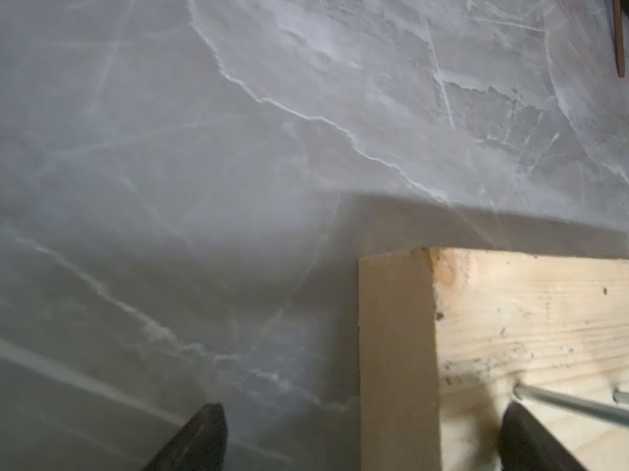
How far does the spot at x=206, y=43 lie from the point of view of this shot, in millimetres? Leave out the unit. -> 118
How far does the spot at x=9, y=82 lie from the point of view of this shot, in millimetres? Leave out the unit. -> 98
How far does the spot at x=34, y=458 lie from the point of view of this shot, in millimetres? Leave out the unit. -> 91
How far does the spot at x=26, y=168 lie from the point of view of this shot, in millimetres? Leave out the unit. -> 97
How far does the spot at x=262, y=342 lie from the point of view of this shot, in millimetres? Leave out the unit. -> 113
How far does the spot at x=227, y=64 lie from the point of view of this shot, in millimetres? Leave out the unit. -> 120
